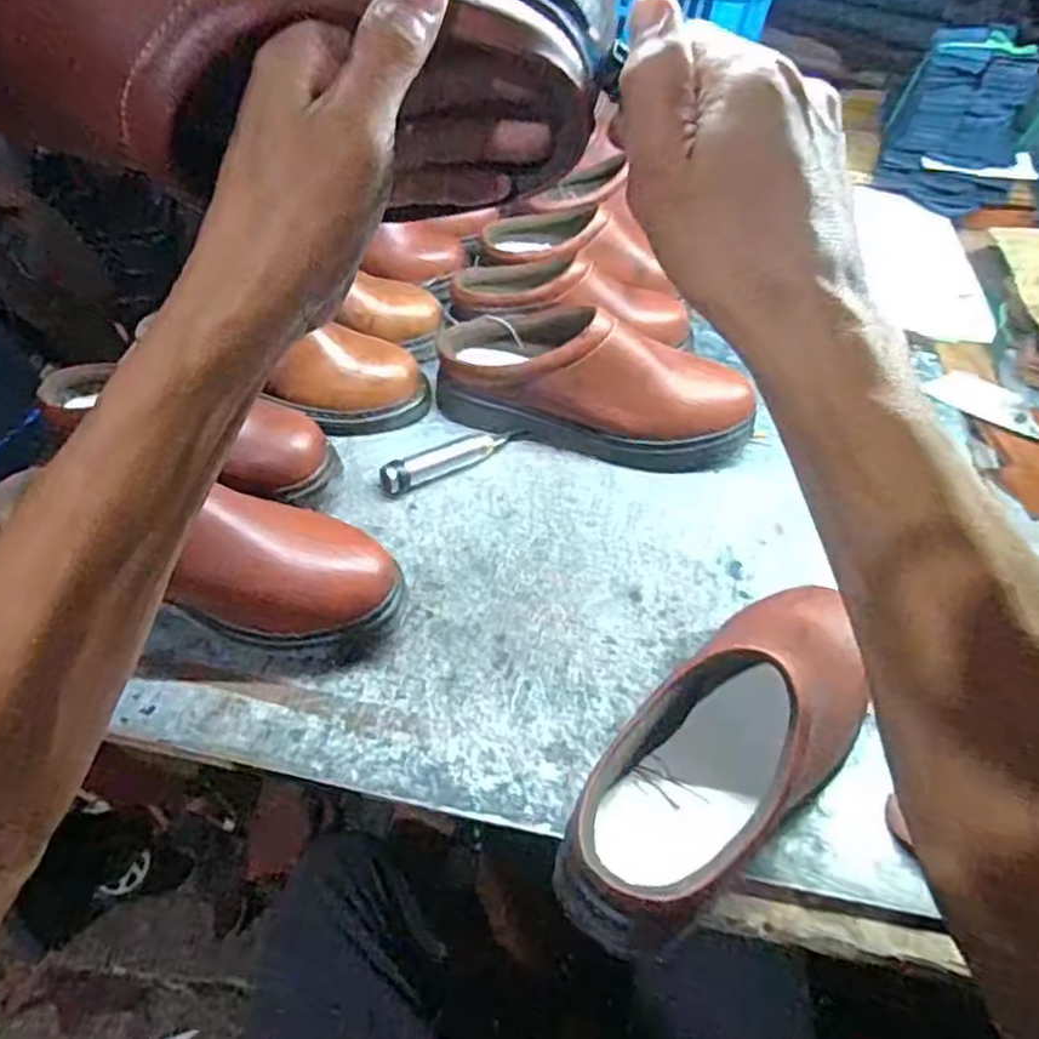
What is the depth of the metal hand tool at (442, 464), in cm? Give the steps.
Edge pixels: (378, 483), (524, 434)
Physical size across the view ~ 13.9 cm
Apparent size = sqrt((524 - 378)**2 + (483 - 434)**2) = 154 px
Focal length ~ 790 px
Depth = focal length * physical size / apparent size = 790 * 13.9 / 154 = 71.3 cm
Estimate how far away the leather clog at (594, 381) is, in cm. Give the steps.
Edge pixels: (437, 340), (755, 422)
Physical size across the view ~ 30.3 cm
Apparent size = sqrt((755 - 437)**2 + (422 - 340)**2) = 328 px
Depth = focal length * physical size / apparent size = 790 * 30.3 / 328 = 73.0 cm
